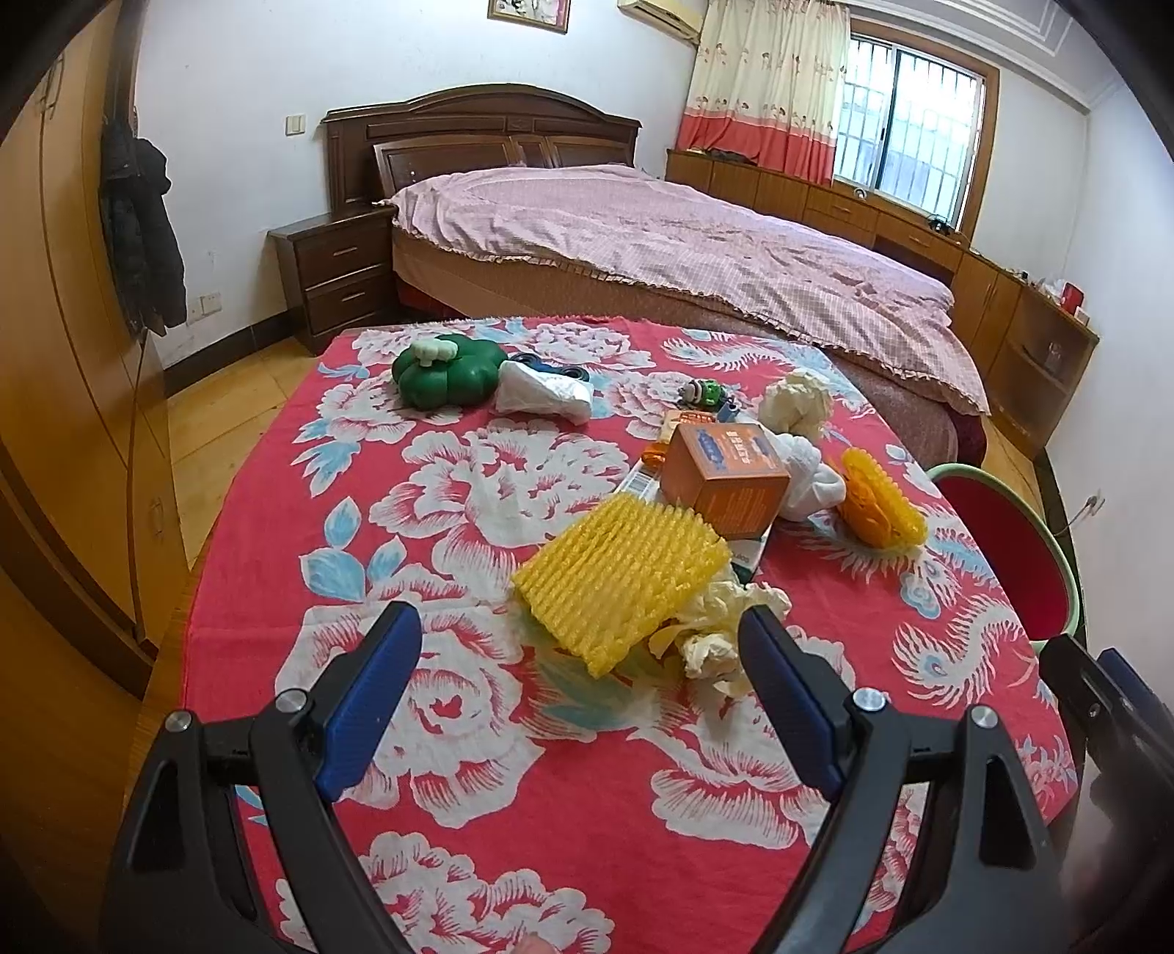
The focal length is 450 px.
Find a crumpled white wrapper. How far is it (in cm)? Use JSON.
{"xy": [543, 392], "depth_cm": 31.2}
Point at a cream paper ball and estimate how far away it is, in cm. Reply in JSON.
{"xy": [795, 392], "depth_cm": 27.8}
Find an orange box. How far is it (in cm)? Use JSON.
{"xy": [723, 471], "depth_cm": 20.0}
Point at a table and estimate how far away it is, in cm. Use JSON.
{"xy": [442, 733], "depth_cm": 16.4}
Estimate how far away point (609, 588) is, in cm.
17.9
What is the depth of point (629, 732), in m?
0.171
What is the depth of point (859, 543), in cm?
25.6
